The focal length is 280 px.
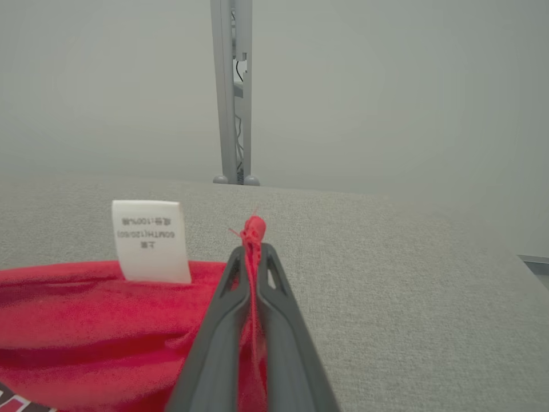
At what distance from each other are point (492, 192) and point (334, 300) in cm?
63.2

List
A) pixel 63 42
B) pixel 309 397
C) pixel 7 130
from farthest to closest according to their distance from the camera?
pixel 7 130 → pixel 63 42 → pixel 309 397

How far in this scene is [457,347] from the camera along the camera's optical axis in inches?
7.85

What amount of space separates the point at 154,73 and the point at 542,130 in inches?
31.15

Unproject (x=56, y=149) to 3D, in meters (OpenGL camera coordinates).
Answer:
(-0.553, 0.145, -0.675)

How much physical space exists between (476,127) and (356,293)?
0.551 m

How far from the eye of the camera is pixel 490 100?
57.9 cm

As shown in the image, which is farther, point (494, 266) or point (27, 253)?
point (494, 266)

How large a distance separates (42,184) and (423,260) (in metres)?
0.495

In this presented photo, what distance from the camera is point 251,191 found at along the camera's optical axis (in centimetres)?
38.6

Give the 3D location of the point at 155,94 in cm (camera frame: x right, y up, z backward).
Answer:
(-25.8, 24.2, -60.9)

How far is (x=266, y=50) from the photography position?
0.566 m

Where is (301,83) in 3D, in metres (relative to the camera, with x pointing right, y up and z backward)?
(0.052, 0.244, -0.590)

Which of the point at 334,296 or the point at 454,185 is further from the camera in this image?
the point at 454,185

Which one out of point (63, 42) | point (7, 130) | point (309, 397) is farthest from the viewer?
point (7, 130)

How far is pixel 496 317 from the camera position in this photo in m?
0.228

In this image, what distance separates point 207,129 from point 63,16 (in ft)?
1.159

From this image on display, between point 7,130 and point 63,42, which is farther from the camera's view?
point 7,130

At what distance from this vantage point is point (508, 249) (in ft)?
1.045

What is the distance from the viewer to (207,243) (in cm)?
27.0

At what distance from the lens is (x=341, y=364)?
0.177 m

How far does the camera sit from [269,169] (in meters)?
0.681

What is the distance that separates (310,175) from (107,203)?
45.7 cm
